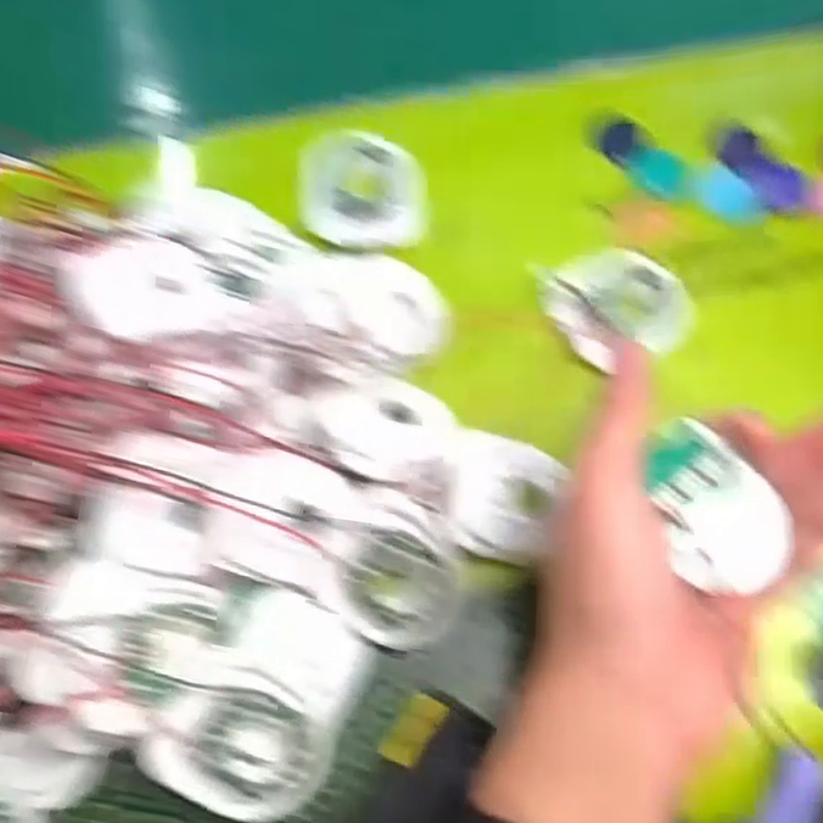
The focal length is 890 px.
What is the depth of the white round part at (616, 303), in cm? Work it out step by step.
Edge pixels: (556, 328), (685, 285)
True span ~ 6.0 cm
Span in pixels = sqrt((685 - 556)**2 + (328 - 285)**2) = 136 px
Distance from the camera = focal length * true span / span in pixels = 890 * 6.0 / 136 = 39.3 cm
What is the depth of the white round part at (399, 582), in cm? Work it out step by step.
Edge pixels: (399, 528), (399, 652)
True span ~ 4.7 cm
Span in pixels = 652 - 528 = 124 px
Distance from the camera = focal length * true span / span in pixels = 890 * 4.7 / 124 = 33.7 cm
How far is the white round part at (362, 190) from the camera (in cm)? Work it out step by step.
Edge pixels: (297, 190), (426, 190)
True span ~ 5.8 cm
Span in pixels = 426 - 297 = 129 px
Distance from the camera = focal length * true span / span in pixels = 890 * 5.8 / 129 = 40.0 cm
